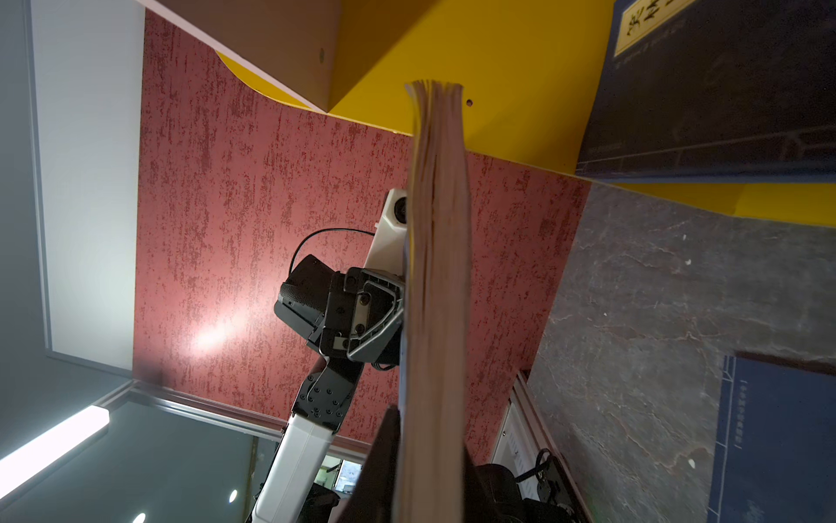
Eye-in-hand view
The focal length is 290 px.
(1) Is the yellow label at [637, 29] most distant from the right or left edge of the photo?
Solution: Left
(2) To slide the yellow label at [637, 29] toward the centre of the photo, which side of it should I push, left or right?
Solution: Right
(3) If you kept only the pixel columns with index below width / 2, would the navy book at [715, 104] still be visible?
Solution: No
(4) Would a student be correct in claiming the camera is closer to the navy book at [715, 104] than to the yellow label at [637, 29]?
Solution: Yes
